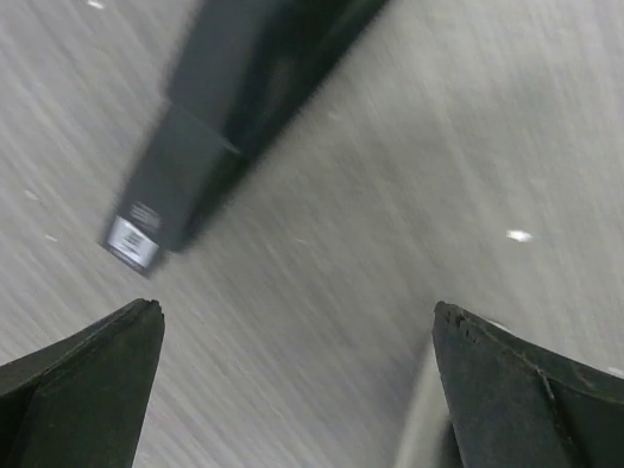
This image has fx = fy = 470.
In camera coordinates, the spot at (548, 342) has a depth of 19.5 cm.
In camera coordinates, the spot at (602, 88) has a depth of 14.8 cm.
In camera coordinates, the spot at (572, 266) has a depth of 17.7 cm.
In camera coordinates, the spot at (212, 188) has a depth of 13.4 cm.
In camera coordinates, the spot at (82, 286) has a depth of 22.6 cm.
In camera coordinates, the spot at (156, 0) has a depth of 15.9 cm.
